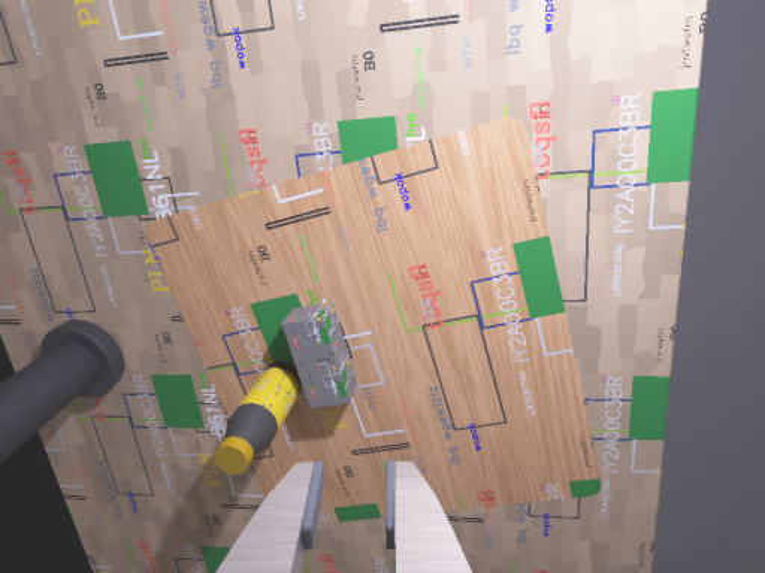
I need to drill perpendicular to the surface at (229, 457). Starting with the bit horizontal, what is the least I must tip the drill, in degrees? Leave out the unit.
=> 90
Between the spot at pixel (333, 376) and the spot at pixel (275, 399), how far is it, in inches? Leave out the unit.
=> 2.3
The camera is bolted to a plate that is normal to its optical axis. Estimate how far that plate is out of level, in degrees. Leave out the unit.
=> 24
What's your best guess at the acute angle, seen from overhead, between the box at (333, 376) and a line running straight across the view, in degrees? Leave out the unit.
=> 76
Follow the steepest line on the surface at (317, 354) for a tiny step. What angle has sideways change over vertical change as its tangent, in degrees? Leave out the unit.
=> 90
